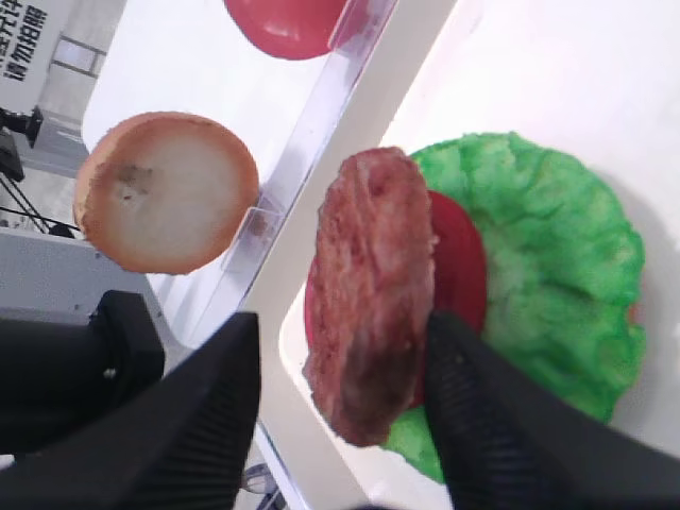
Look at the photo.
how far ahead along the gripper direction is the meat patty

8 millimetres

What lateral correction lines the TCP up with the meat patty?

7 millimetres right

